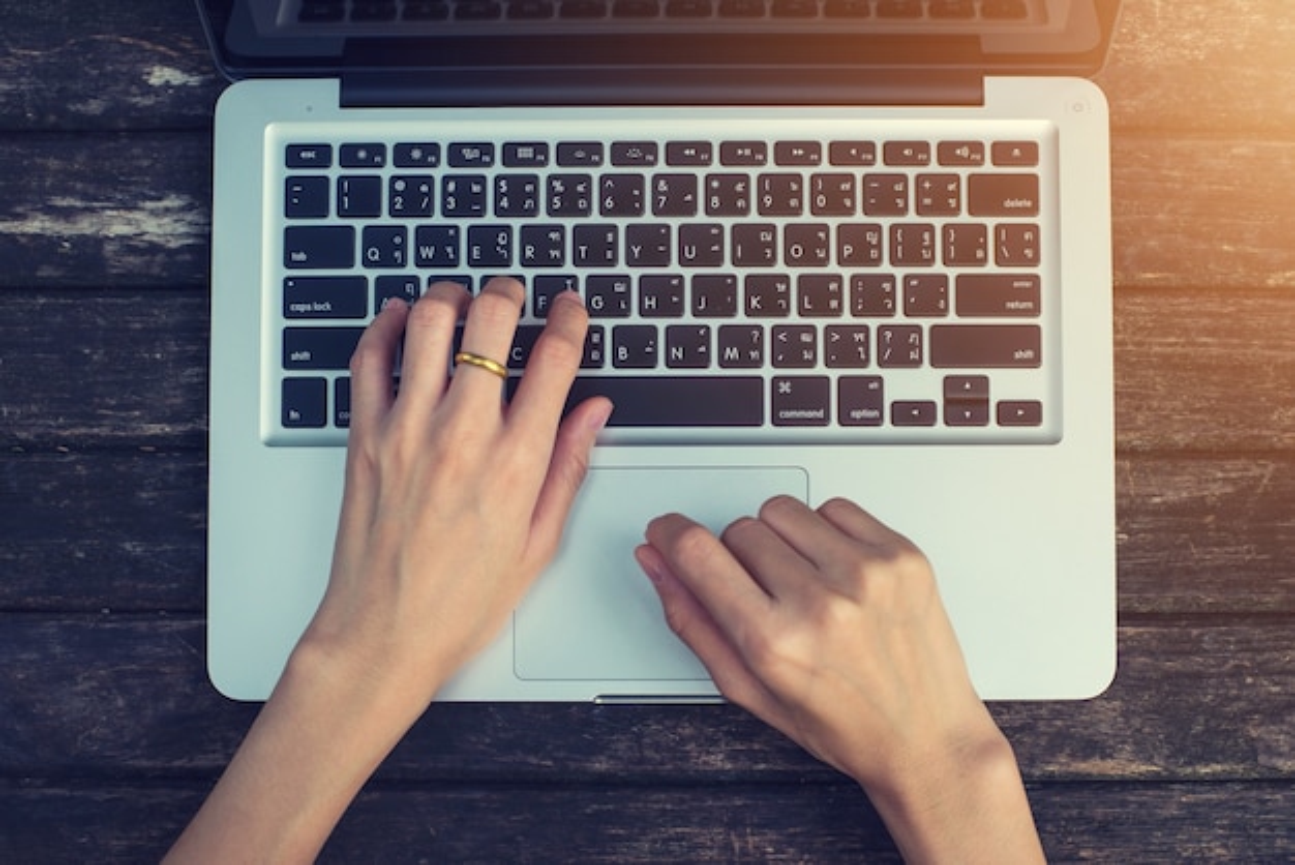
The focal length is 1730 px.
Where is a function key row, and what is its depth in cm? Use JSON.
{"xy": [669, 154], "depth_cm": 62.6}
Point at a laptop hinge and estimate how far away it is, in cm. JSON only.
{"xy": [665, 85], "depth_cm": 62.7}
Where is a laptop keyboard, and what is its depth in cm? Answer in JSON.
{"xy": [698, 272], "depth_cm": 62.1}
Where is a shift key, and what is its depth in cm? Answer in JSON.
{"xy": [985, 346], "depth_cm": 61.7}
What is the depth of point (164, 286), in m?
0.66
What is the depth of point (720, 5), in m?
0.62
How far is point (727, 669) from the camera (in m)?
0.60
